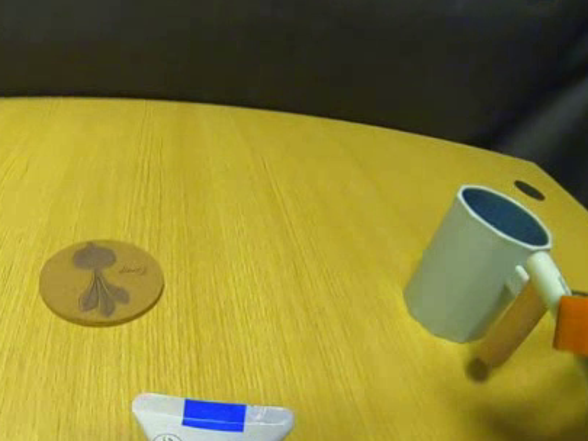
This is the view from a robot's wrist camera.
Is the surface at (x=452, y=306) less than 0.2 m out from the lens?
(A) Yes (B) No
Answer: (B) No
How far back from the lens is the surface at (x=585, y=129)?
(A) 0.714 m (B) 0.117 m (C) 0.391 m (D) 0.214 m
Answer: (A) 0.714 m
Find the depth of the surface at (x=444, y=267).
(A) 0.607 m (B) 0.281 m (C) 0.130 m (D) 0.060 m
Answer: (B) 0.281 m
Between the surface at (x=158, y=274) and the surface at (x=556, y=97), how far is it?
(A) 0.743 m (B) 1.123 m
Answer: (A) 0.743 m
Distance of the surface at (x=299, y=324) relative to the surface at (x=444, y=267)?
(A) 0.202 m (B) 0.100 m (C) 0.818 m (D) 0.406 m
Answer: (B) 0.100 m
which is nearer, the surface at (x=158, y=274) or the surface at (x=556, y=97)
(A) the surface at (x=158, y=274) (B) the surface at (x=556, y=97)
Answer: (A) the surface at (x=158, y=274)
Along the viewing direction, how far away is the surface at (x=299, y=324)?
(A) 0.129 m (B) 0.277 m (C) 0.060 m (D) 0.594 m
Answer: (B) 0.277 m
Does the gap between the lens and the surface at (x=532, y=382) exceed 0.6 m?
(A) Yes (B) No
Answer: (B) No
